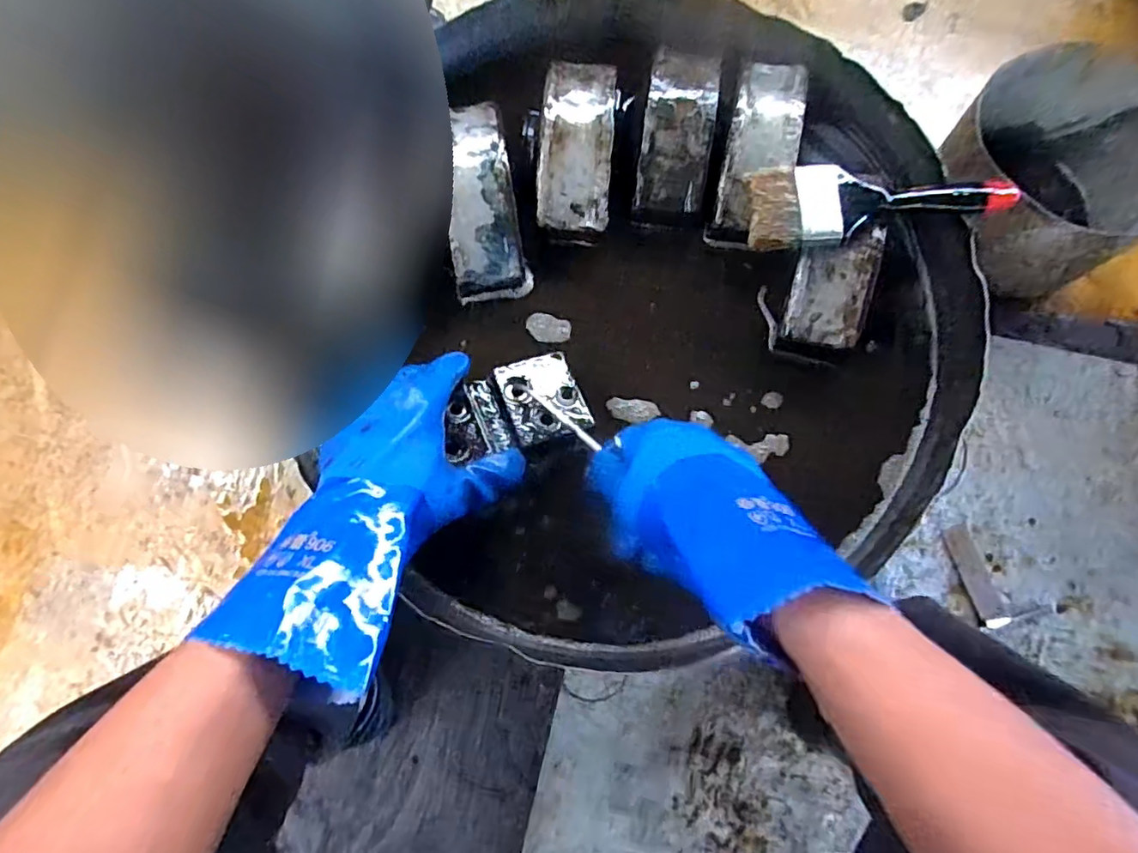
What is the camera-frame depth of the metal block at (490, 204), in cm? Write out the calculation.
Edge pixels: (466, 106), (496, 299)
Real size across the line of sight: about 17.3 cm
Apparent size = sqrt((496 - 466)^2 + (299 - 106)^2) = 195 px
Focal length: about 600 px
Distance = focal length * real size / apparent size = 600 * 17.3 / 195 = 53.2 cm
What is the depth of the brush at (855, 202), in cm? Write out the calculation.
Edge pixels: (747, 212), (1019, 188)
Real size across the line of sight: about 21.7 cm
Apparent size = sqrt((1019 - 747)^2 + (212 - 188)^2) = 273 px
Distance = focal length * real size / apparent size = 600 * 21.7 / 273 = 47.7 cm
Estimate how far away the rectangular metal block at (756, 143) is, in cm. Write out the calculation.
Edge pixels: (779, 64), (742, 243)
Real size across the line of sight: about 15.9 cm
Apparent size = sqrt((779 - 742)^2 + (243 - 64)^2) = 183 px
Distance = focal length * real size / apparent size = 600 * 15.9 / 183 = 52.1 cm
